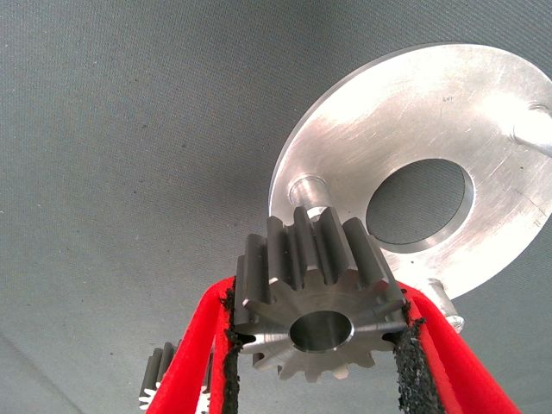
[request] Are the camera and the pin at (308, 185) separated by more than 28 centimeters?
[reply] nope
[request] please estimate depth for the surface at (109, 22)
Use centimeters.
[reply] 10.7 centimeters
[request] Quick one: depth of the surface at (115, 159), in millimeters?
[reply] 130 millimeters
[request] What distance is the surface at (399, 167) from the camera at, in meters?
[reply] 0.139 meters
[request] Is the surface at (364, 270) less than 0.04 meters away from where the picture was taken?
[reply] nope
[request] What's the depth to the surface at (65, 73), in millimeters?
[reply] 113 millimeters
